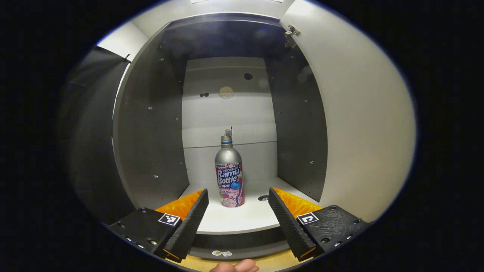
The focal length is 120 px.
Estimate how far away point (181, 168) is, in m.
0.340
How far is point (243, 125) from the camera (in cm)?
41.1
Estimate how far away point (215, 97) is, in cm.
40.5
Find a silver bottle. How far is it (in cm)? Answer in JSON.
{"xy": [230, 173], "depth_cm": 22.9}
